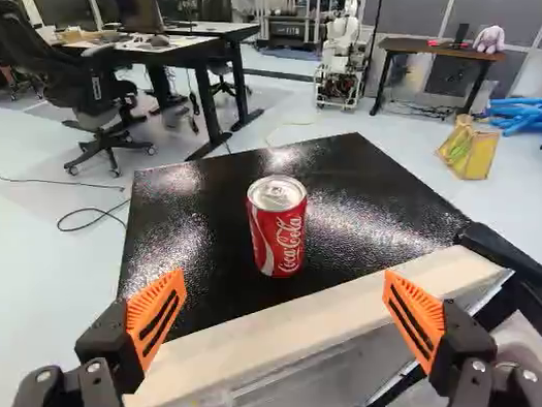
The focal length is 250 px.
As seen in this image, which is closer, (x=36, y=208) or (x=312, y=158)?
(x=312, y=158)

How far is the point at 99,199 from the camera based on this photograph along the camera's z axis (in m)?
1.718

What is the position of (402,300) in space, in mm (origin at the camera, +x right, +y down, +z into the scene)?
(81, 60, 144)

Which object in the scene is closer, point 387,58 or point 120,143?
point 120,143

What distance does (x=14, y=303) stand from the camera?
44.50 inches

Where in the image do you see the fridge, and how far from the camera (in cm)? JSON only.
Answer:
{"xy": [220, 193], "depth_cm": 40.5}

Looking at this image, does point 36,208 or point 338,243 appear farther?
point 36,208

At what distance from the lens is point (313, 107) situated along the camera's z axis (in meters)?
2.986

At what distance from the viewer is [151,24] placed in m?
1.799

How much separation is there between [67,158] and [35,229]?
0.911 meters

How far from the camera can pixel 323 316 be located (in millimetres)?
237

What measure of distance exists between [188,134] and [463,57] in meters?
2.620

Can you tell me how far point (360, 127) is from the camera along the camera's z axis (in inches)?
99.79

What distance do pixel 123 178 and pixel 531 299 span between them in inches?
86.37

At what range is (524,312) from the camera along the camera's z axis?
255 mm

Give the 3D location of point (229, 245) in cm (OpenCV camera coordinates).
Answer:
(-5.3, 5.5, 32.1)

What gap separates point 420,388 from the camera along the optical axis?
373mm

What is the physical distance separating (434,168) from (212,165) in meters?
2.015

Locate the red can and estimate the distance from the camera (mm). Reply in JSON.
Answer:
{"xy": [277, 227], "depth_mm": 229}
